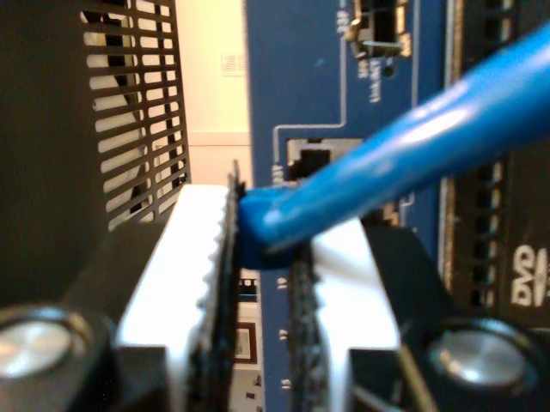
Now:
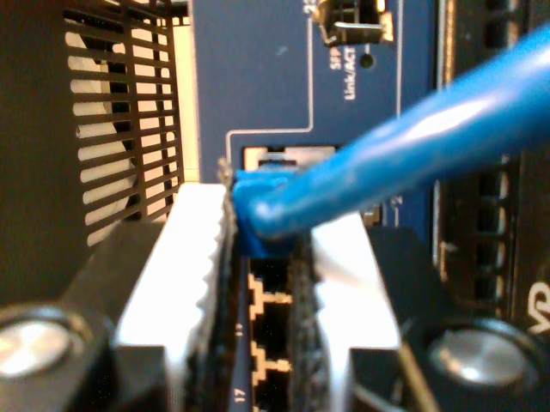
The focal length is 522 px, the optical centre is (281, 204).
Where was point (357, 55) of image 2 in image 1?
[381, 66]
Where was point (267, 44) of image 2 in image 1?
[308, 57]
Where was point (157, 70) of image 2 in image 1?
[160, 41]
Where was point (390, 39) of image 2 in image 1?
[407, 54]
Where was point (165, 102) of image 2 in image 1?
[168, 73]
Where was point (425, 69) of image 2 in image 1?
[435, 78]
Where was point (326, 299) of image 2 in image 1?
moved
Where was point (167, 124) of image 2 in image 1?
[170, 94]
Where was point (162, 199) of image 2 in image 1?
[169, 167]
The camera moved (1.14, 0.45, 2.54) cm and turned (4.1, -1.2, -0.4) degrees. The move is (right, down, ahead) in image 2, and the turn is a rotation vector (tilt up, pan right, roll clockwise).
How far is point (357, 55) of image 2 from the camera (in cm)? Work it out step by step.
Match in image 1: (381, 66)
Lens distortion: small
With the camera's turn undone = (381, 66) rotated by (-4.1, 1.2, 0.4) degrees = (392, 106)
Parallax in y = 106 - 55 = 51 px
Pixels from centre = 106 - 204 = -98 px
Depth = (focal length * move down - pixels from centre * move ahead) / parallax = (522 * 0.45 - (-98) * 2.54) / 51 = (234.9 - (-248.92)) / 51 = 483.82 / 51 = 9.5 cm
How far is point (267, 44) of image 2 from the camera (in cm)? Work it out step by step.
Match in image 1: (308, 57)
Lens distortion: small
With the camera's turn undone = (308, 57) rotated by (-4.1, 1.2, 0.4) degrees = (319, 97)
Parallax in y = 97 - 44 = 53 px
Pixels from centre = 97 - 204 = -107 px
Depth = (focal length * move down - pixels from centre * move ahead) / parallax = (522 * 0.45 - (-107) * 2.54) / 53 = (234.9 - (-271.78)) / 53 = 506.68 / 53 = 9.6 cm
